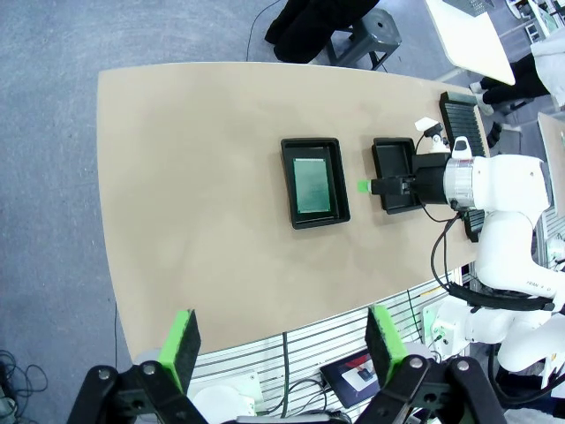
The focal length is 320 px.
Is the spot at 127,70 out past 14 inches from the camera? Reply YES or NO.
YES
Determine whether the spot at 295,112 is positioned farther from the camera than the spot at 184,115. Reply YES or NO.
YES
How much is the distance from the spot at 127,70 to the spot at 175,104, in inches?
About 5 inches
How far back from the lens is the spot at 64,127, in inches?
About 48 inches
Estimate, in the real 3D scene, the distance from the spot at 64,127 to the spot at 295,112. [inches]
About 47 inches
